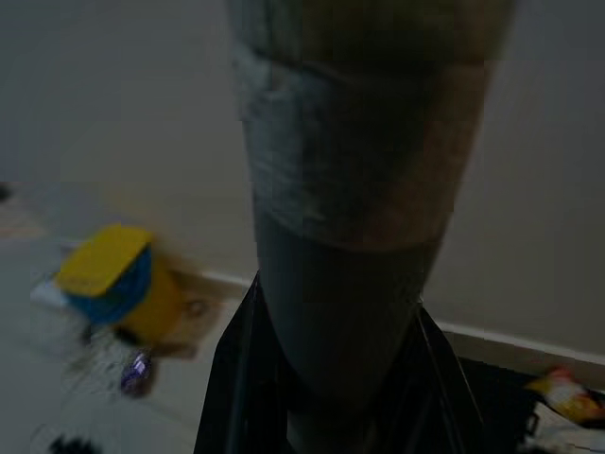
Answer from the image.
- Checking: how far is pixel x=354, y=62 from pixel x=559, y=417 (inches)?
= 35.8
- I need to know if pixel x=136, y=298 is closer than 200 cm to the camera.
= yes
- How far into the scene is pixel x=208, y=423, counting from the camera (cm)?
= 5.9
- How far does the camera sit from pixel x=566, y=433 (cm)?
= 70.0
